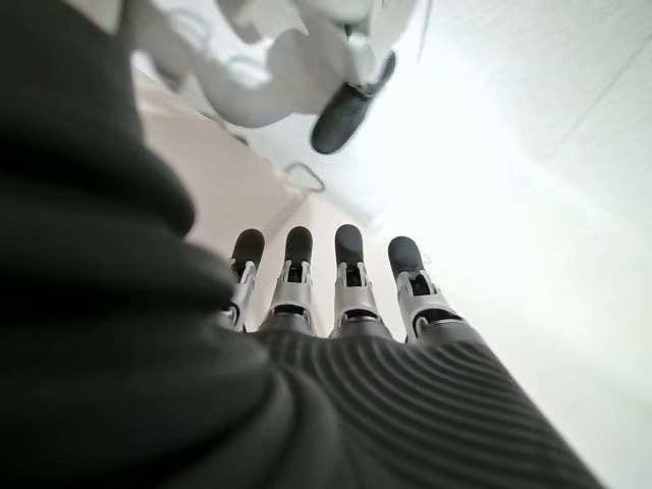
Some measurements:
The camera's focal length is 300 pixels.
> how far away is the point at 591,323 from the camera in this shot
about 0.480 m
> If I drew a straight line from the point at 626,402 to the point at 591,323, how long would it be?
about 0.137 m
> Could you estimate how far the point at 529,293 is from the camera?
about 0.499 m
> Let me know the depth of the point at 593,194.
about 0.462 m
> Compute the depth of the point at 626,402 in camera coordinates.
about 0.463 m
> How far is the point at 593,194 from the point at 451,105?
about 0.258 m
